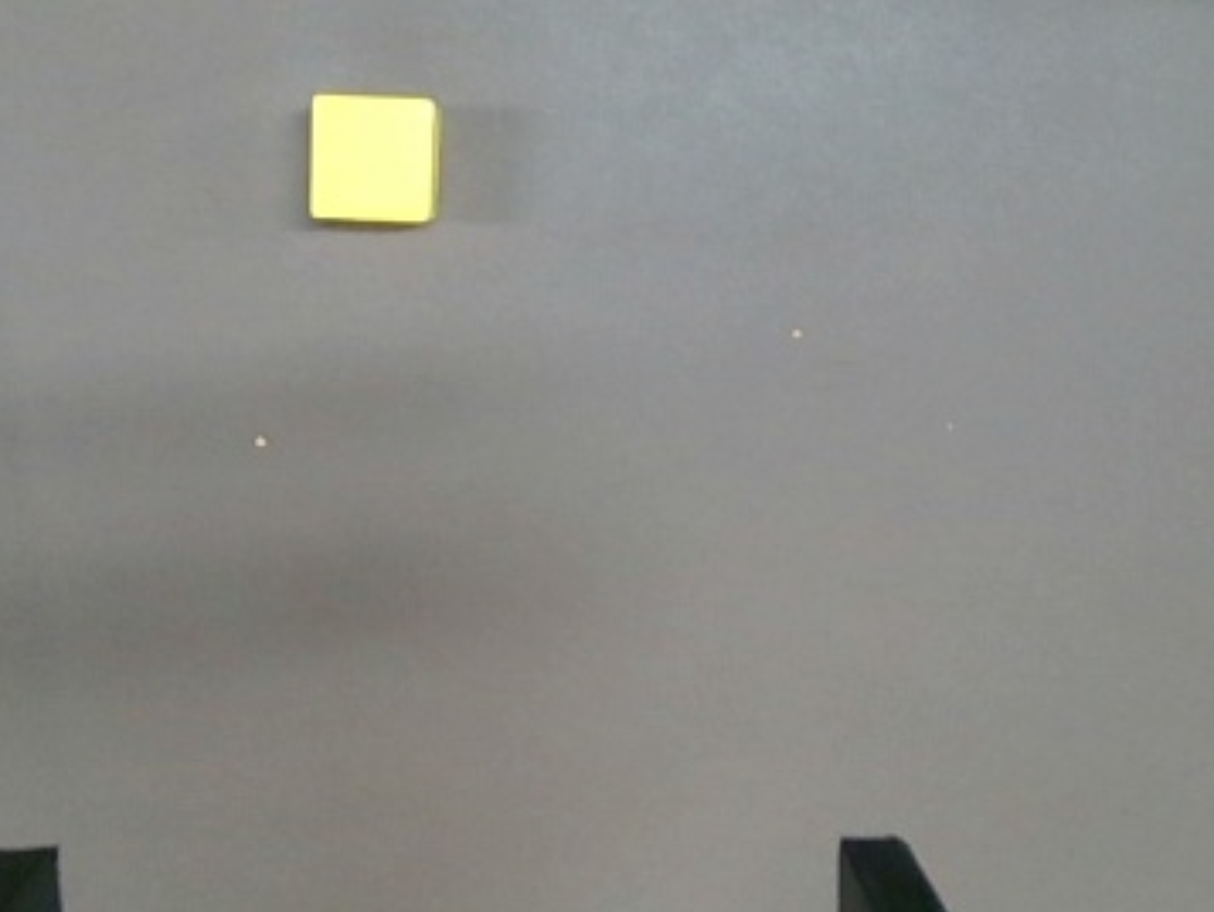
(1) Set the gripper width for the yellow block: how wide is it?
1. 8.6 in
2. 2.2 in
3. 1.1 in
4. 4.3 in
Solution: 2. 2.2 in
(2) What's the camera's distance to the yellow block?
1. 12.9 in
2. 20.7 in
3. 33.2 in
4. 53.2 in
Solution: 2. 20.7 in
